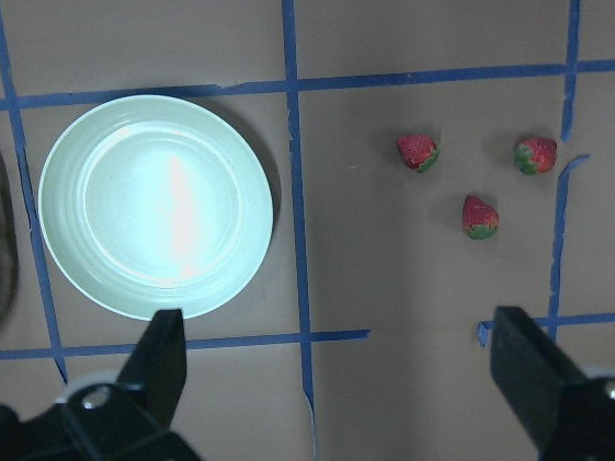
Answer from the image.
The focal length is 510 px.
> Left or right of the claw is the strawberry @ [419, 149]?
right
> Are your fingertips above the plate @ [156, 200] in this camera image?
no
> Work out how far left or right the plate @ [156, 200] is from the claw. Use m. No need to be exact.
left by 0.14 meters
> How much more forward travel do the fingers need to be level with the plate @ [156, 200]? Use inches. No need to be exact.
11 inches
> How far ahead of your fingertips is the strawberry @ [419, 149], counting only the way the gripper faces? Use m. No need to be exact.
0.28 meters
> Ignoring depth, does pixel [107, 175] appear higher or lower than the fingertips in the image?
higher
